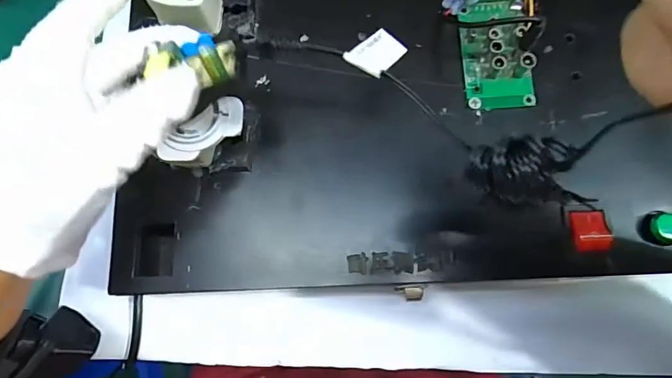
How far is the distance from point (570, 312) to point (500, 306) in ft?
0.138

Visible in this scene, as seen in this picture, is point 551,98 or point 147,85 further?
point 551,98

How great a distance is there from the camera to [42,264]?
186mm

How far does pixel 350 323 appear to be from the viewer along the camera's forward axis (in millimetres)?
304

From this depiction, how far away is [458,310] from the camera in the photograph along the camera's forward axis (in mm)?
305

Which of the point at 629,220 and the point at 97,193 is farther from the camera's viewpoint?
the point at 629,220

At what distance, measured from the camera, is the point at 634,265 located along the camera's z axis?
29.9cm

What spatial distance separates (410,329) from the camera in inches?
11.78

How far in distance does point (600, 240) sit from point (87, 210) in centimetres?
25.6

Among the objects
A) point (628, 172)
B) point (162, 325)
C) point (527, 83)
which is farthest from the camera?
point (162, 325)

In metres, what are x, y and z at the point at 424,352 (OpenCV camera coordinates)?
(0.059, 0.108, 0.295)

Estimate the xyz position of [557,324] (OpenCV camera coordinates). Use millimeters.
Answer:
(143, 88, 288)

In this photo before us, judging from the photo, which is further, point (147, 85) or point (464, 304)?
point (464, 304)

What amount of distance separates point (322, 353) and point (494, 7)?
0.251m

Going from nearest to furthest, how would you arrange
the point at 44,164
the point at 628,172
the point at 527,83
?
the point at 44,164 < the point at 628,172 < the point at 527,83

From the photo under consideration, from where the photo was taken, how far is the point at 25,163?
17.9 cm

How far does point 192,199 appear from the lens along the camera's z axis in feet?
0.862

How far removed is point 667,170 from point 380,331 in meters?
0.193

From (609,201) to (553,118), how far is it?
0.058 metres

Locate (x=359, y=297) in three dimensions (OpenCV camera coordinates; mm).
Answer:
(16, 75, 308)

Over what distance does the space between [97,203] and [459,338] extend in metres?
0.232

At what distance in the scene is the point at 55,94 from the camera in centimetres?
18.5

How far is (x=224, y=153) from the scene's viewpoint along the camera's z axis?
0.874 ft
